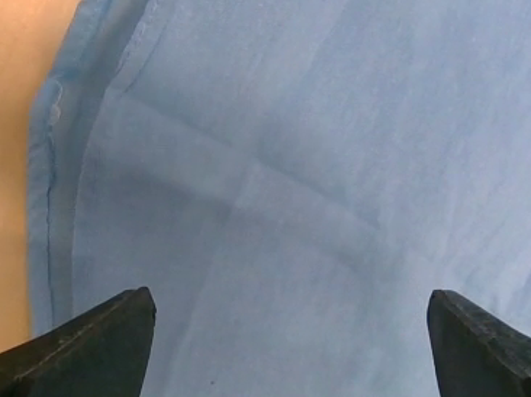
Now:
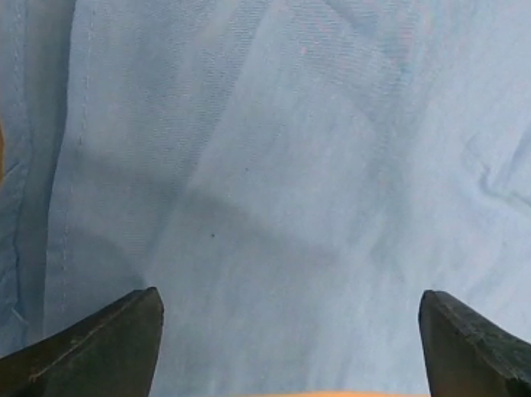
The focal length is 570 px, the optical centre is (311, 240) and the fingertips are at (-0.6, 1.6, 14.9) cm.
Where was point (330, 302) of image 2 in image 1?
out of view
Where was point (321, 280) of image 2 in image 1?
out of view
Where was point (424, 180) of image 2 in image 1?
[416, 317]
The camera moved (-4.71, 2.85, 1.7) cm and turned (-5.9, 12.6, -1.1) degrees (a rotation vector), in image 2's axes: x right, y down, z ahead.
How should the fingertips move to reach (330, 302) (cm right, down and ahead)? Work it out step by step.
Same point in image 1: out of view, so can't triangulate
Depth by eye ≈ 19.9 cm
Right of the camera = (x − centre x) × depth / focal length = (330 − 311) × 19.9 / 570 = 0.7 cm
Down from the camera = (y − centre y) × depth / focal length = (302 − 240) × 19.9 / 570 = 2.2 cm
From the fingertips = (right, down, depth) − fingertips = (0.7, 2.2, 19.9) − (-0.6, 1.6, 14.9) = (1.3, 0.6, 5.0) cm
If I closed now, would that point be between the fingertips? no
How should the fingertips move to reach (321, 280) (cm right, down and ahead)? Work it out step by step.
Same point in image 1: out of view, so can't triangulate
Depth by eye ≈ 19.4 cm
Right of the camera = (x − centre x) × depth / focal length = (321 − 311) × 19.4 / 570 = 0.3 cm
Down from the camera = (y − centre y) × depth / focal length = (280 − 240) × 19.4 / 570 = 1.4 cm
From the fingertips = (right, down, depth) − fingertips = (0.3, 1.4, 19.4) − (-0.6, 1.6, 14.9) = (0.9, -0.2, 4.5) cm
If I closed now, would that point be between the fingertips? no
